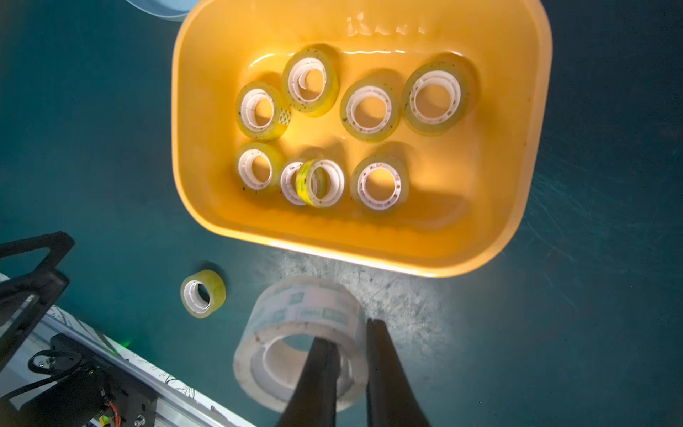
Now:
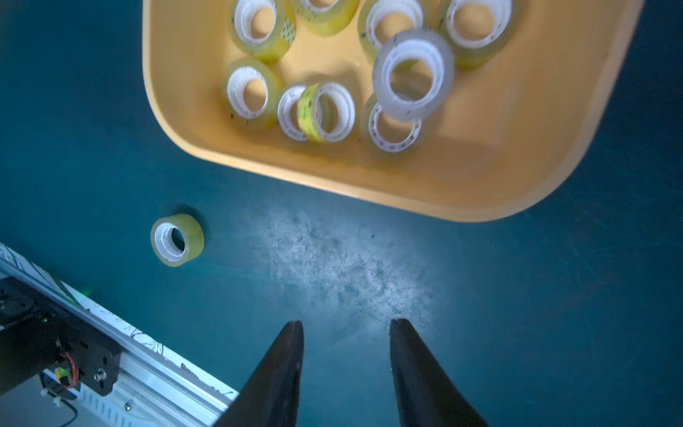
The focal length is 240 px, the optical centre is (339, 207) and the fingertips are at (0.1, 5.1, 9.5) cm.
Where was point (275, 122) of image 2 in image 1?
[279, 190]
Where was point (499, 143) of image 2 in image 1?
[469, 195]
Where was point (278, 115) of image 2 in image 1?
[281, 185]
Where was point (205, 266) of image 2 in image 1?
[228, 315]
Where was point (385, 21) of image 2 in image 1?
[362, 103]
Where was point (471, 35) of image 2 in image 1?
[432, 112]
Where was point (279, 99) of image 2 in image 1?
[281, 172]
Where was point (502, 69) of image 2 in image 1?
[463, 134]
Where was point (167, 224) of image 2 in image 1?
[193, 281]
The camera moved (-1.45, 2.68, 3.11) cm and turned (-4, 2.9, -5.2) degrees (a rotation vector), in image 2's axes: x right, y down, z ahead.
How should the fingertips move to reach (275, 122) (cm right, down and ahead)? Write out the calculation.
In image 1: (279, 190)
Lens distortion: small, but non-square pixels can throw off triangulation
Estimated depth ≈ 19.6 cm
Right of the camera ≈ -5.3 cm
Down from the camera ≈ -6.5 cm
Offset = (right, down, depth) − fingertips = (-5.3, -6.5, 19.6) − (0.1, 5.1, 9.5) = (-5.4, -11.6, 10.1) cm
Would closing now pinch that exact spot? no
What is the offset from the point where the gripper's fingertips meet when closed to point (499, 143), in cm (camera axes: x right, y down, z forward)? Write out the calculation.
In image 1: (469, 195)
Lens distortion: small, but non-square pixels can throw off triangulation
Estimated depth ≈ 16.2 cm
Right of the camera ≈ 10.8 cm
Down from the camera ≈ -4.0 cm
Offset = (right, down, depth) − fingertips = (10.8, -4.0, 16.2) − (0.1, 5.1, 9.5) = (10.7, -9.1, 6.7) cm
Would closing now pinch that exact spot? no
